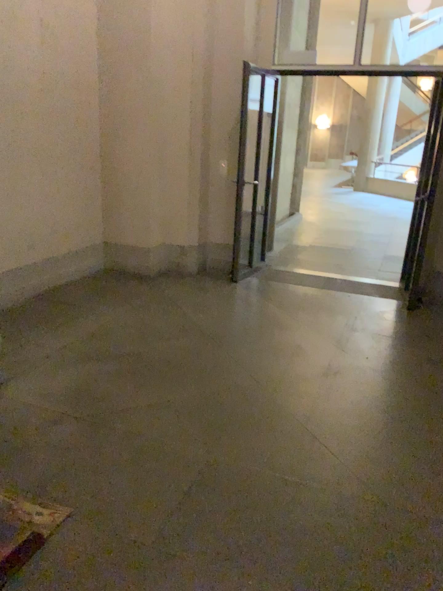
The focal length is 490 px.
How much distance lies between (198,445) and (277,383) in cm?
82

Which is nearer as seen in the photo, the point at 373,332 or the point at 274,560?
the point at 274,560

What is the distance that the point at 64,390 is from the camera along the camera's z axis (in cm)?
288

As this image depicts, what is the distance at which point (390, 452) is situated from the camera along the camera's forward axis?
2467mm

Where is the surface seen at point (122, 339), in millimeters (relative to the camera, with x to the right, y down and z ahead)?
(-736, 335, 3615)

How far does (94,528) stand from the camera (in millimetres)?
1910

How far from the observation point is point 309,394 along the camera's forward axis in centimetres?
298

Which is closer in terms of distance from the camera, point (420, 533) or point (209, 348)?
point (420, 533)

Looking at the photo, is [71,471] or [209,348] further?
[209,348]

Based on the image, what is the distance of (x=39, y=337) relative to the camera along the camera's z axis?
3580mm

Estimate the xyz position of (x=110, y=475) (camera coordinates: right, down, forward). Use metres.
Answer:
(-0.50, 0.81, 2.20)

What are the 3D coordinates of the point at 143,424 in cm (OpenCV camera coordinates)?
(-42, 69, 259)

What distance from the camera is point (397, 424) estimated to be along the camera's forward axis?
2.71 m

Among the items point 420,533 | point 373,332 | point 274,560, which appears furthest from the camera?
point 373,332

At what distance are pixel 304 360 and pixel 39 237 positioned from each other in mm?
2522

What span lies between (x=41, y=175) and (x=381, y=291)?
11.2 ft

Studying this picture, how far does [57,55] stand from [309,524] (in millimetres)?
4203

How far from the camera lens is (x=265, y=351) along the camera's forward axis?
3.55 m

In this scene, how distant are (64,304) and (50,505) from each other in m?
2.45

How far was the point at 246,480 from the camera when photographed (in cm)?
222

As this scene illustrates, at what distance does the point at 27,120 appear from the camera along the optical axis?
397cm

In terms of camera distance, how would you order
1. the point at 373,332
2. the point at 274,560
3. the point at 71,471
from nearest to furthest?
the point at 274,560 < the point at 71,471 < the point at 373,332

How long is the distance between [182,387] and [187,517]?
106cm
